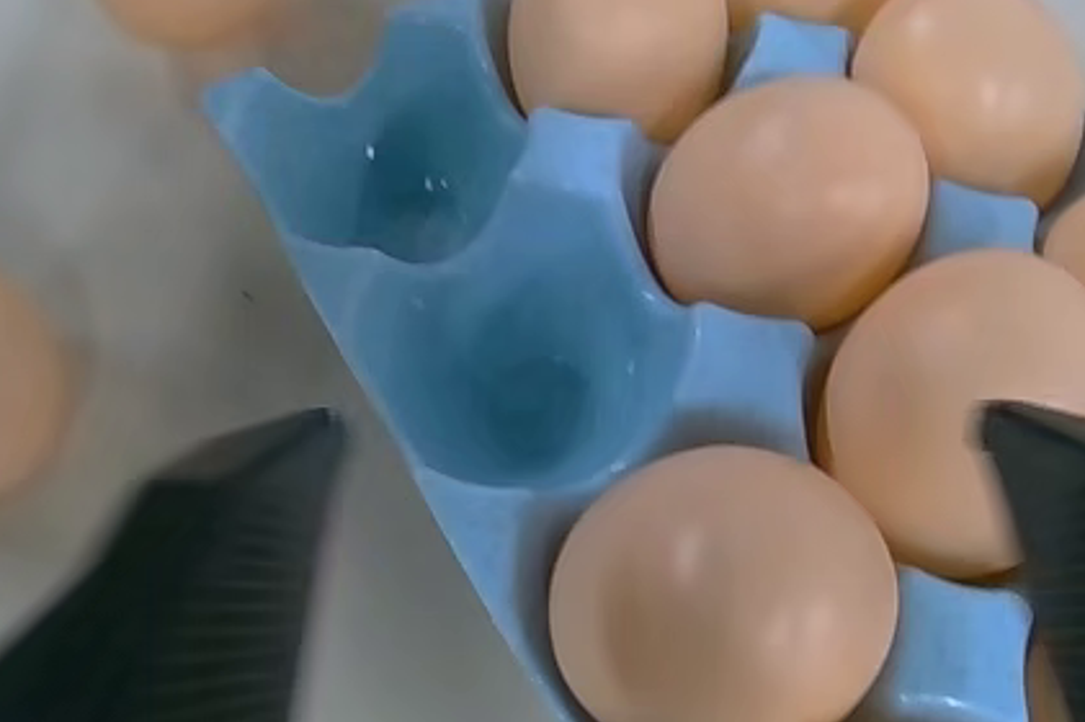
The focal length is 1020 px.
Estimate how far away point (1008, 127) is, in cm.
16.5
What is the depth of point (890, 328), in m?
0.142
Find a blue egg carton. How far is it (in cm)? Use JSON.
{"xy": [472, 277], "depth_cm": 16.9}
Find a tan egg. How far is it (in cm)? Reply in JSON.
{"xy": [725, 599], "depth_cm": 11.9}
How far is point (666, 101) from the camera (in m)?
0.176
